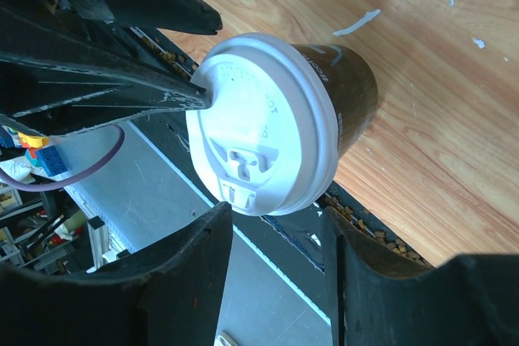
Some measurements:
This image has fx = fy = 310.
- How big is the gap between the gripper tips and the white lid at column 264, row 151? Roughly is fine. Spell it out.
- Three centimetres
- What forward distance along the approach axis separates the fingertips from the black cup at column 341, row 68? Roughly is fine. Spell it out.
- Seven centimetres
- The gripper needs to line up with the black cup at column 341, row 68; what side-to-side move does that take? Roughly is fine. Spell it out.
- Right: three centimetres
